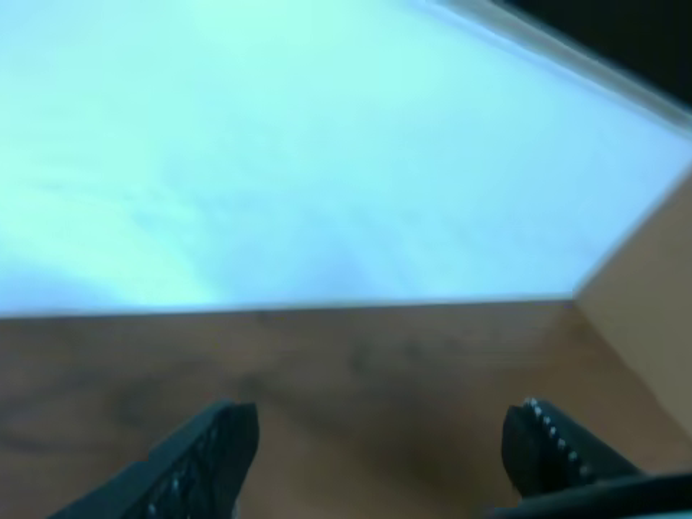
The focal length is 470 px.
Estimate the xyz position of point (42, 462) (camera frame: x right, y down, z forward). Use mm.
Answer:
(-218, 146, 353)

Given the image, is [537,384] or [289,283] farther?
[537,384]

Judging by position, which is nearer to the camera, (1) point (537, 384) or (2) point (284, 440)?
(2) point (284, 440)

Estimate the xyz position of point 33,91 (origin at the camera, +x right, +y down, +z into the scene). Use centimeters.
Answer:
(-19.9, -10.7, 31.4)

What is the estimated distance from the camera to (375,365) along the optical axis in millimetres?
560

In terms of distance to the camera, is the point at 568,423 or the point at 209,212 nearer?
the point at 568,423

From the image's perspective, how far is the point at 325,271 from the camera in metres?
0.551

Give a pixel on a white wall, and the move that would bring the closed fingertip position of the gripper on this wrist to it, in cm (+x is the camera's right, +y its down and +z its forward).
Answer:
(278, 159), offset (-6.5, -12.2, 32.3)

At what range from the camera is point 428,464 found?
0.484 m

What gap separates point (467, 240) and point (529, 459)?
56.2 centimetres

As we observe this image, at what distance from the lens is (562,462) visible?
0.069 meters

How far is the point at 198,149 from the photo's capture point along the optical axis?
15.11 inches

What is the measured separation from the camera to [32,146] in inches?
13.25

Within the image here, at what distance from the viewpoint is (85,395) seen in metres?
0.400

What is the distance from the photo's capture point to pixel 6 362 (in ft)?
1.297

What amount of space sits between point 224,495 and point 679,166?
0.877 metres

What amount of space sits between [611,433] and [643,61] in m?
0.515

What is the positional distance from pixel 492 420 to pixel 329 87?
1.429 feet
